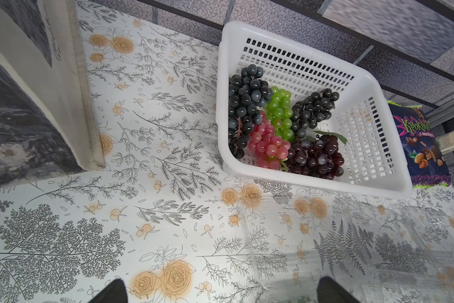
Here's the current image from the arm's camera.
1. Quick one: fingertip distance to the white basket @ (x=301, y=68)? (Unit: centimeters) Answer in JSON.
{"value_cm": 43.0}
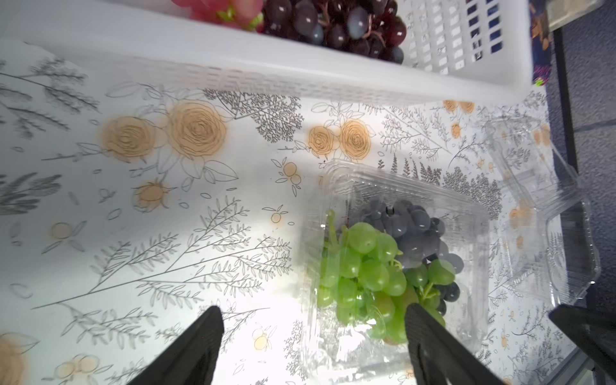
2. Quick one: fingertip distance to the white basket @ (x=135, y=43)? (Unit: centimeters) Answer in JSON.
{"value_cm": 11.1}
